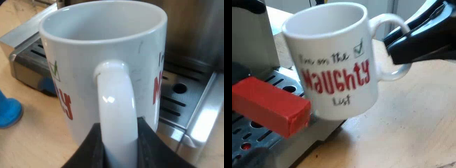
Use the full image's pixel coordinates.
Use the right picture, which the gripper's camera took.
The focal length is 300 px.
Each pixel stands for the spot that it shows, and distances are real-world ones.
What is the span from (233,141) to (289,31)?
14.0cm

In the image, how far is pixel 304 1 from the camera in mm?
1619

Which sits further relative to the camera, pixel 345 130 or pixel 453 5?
pixel 345 130

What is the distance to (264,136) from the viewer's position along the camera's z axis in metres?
0.35

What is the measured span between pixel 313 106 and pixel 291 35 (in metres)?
0.08

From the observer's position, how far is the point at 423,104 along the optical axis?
1.663 feet

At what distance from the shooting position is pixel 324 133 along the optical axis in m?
0.40

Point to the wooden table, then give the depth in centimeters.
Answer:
[425,123], 46.3 centimeters

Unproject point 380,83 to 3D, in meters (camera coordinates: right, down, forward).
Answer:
(0.068, -0.002, 0.560)

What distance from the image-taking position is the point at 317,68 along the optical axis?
0.28m

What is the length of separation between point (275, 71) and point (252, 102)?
11.94 inches

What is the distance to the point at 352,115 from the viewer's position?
307 mm

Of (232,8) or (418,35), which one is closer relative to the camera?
(418,35)

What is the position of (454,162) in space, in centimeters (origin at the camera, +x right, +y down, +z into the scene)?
(14.9, 10.6, 39.5)

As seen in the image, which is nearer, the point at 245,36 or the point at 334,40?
the point at 334,40

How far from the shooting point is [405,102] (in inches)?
20.07

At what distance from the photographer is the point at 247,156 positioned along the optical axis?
108 mm

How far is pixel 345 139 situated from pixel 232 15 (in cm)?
21.6

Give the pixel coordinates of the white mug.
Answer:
[335,63]
